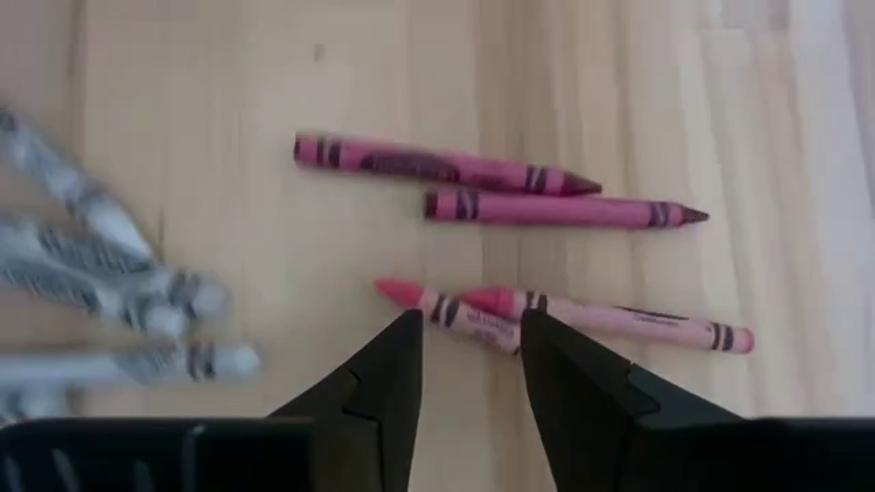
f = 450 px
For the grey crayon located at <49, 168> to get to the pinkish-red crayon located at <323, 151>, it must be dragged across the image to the right.
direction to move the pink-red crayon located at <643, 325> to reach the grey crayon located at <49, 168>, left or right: left
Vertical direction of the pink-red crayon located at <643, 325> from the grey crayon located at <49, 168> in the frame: down
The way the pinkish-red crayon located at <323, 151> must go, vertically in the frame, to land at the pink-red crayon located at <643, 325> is down.
